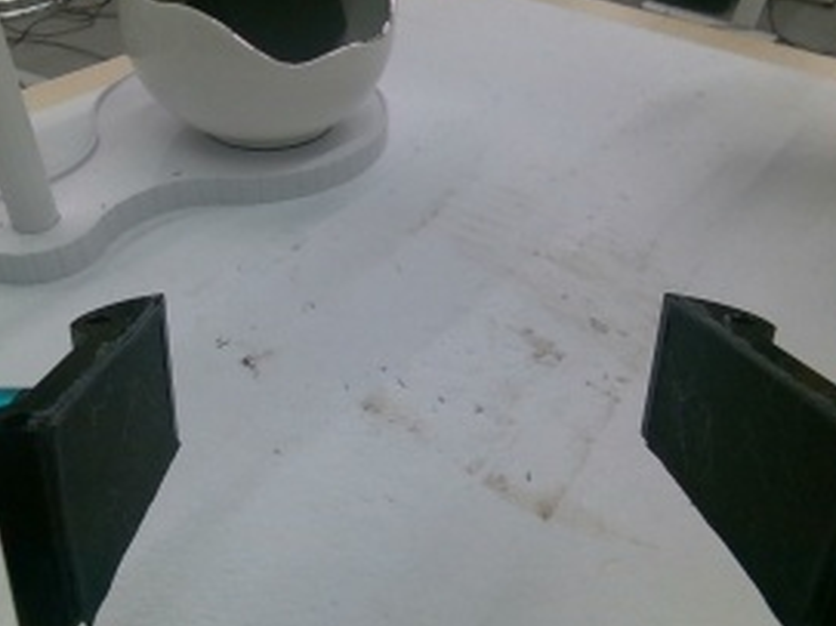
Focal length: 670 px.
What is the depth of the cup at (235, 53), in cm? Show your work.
True size ~ 12.3 cm
Endpoints: (128, 53), (387, 53)
Apparent size = 387 - 128 = 259 px
Depth = focal length * true size / apparent size = 670 * 12.3 / 259 = 31.8 cm
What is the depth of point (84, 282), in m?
0.288
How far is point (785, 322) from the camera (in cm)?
28.9
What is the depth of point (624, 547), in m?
0.205
